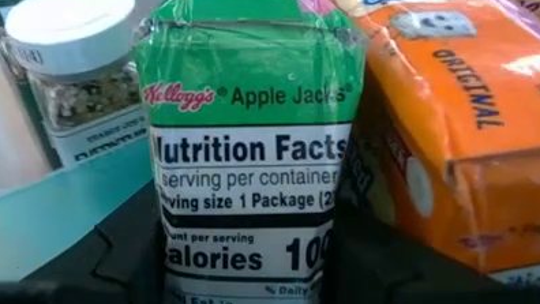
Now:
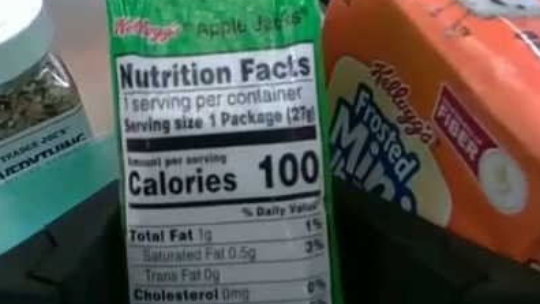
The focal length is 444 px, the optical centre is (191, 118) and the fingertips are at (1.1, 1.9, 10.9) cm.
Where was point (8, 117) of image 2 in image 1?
[98, 101]
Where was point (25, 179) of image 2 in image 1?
[104, 160]
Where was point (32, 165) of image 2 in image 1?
[112, 148]
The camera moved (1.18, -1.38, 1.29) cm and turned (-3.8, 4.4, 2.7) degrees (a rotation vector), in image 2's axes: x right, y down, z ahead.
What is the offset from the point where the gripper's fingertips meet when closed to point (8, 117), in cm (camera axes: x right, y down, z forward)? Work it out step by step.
In image 1: (98, 101)
Lens distortion: small
Corrected for the turn = (98, 101) rotated by (3.8, -4.4, -2.7) degrees = (60, 76)
Disparity in x = 60 − 8 = 52 px
Pixels from centre = 60 − 191 = -131 px
Depth = (focal length × move right − pixels from centre × move ahead) ÷ disparity = (444 × 1.18 − (-131) × 1.29) ÷ 52 = (523.92 − (-168.99)) ÷ 52 = 692.91 ÷ 52 = 13.3 cm
Right of the camera = (x − centre x) × depth ÷ focal length = (8 − 191) × 13.3 ÷ 444 = -5.5 cm
Down from the camera = (y − centre y) × depth ÷ focal length = (117 − 118) × 13.3 ÷ 444 = 0.0 cm
Offset = (right, down, depth) − fingertips = (-5.5, 0.0, 13.3) − (1.1, 1.9, 10.9) = (-6.6, -1.9, 2.4) cm
Would closing now pinch that exact spot? no
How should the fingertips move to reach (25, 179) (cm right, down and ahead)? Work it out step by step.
In image 1: (104, 160)
Lens distortion: small
Corrected for the turn = (104, 160) rotated by (3.8, -4.4, -2.7) degrees = (70, 136)
Disparity in x = 70 − 25 = 45 px
Pixels from centre = 70 − 191 = -121 px
Depth = (focal length × move right − pixels from centre × move ahead) ÷ disparity = (444 × 1.18 − (-121) × 1.29) ÷ 45 = (523.92 − (-156.09)) ÷ 45 = 680.01 ÷ 45 = 15.1 cm
Right of the camera = (x − centre x) × depth ÷ focal length = (25 − 191) × 15.1 ÷ 444 = -5.6 cm
Down from the camera = (y − centre y) × depth ÷ focal length = (179 − 118) × 15.1 ÷ 444 = 2.1 cm
Offset = (right, down, depth) − fingertips = (-5.6, 2.1, 15.1) − (1.1, 1.9, 10.9) = (-6.7, 0.2, 4.2) cm
Would closing now pinch that exact spot? no
